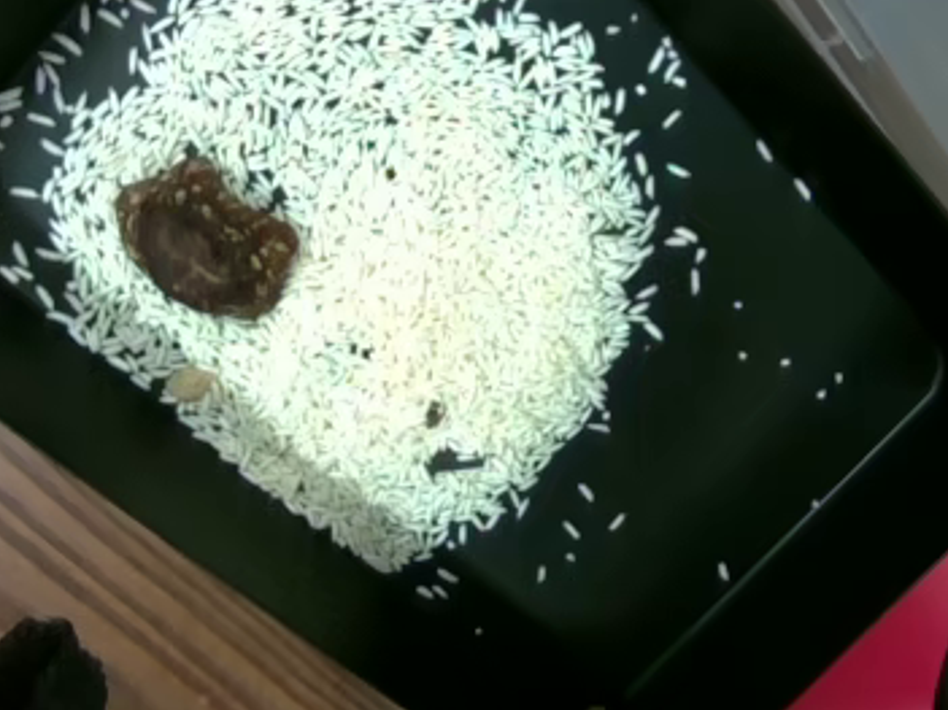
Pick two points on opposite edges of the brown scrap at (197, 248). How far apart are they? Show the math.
True size ~ 2.8 cm
Opposite edges: (165, 290), (236, 201)
Apparent size = sqrt((236 - 165)**2 + (290 - 201)**2) = 114 px
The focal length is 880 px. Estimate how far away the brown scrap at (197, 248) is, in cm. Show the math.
Depth = focal length * true size / apparent size = 880 * 2.8 / 114 = 21.6 cm
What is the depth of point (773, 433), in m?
0.267
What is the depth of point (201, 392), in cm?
23.7
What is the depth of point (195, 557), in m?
0.208
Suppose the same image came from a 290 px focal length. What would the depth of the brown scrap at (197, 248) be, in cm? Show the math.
Depth = focal length * true size / apparent size = 290 * 2.8 / 114 = 7.1 cm
